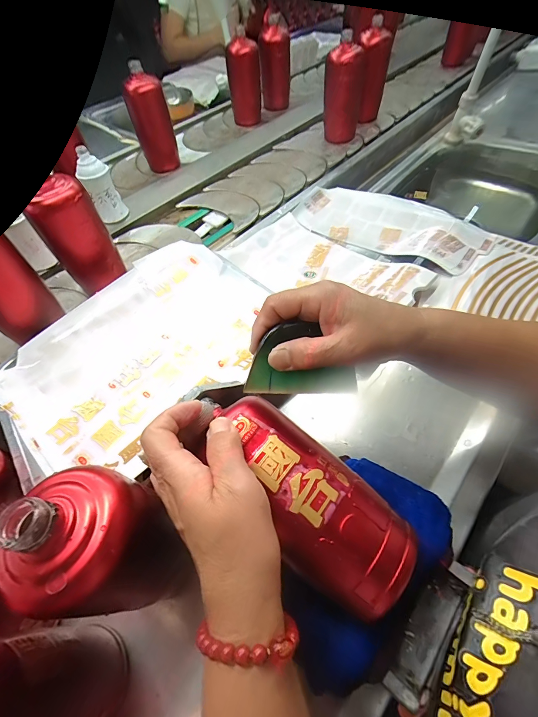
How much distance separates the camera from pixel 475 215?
0.667 metres

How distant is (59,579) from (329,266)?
0.496 meters

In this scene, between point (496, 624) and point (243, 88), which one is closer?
point (496, 624)

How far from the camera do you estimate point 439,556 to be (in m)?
0.249

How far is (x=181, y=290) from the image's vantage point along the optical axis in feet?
1.523

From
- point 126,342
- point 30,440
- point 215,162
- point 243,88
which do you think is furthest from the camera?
point 243,88

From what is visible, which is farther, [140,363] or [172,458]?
[140,363]

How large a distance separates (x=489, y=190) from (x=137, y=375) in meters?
0.874

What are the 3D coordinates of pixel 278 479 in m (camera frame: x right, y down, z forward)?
(0.007, 0.081, 0.208)

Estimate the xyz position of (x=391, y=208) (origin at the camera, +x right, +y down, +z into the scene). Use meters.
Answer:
(0.231, -0.284, 0.588)

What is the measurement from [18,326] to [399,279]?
537 millimetres

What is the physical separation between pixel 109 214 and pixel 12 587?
0.622 metres

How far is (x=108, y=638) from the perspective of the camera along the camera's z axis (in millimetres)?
270

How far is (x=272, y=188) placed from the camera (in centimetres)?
68.3

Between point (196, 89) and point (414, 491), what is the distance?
5.327ft

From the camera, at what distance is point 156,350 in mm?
402

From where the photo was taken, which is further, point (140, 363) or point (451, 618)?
point (140, 363)

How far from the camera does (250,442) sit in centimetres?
22.0

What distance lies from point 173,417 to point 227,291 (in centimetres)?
26.7

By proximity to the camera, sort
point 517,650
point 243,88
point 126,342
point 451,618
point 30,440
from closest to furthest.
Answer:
point 517,650
point 451,618
point 30,440
point 126,342
point 243,88

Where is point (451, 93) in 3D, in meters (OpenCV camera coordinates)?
(0.455, -0.663, 0.778)

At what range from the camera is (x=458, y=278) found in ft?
1.552

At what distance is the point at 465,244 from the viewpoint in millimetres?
506
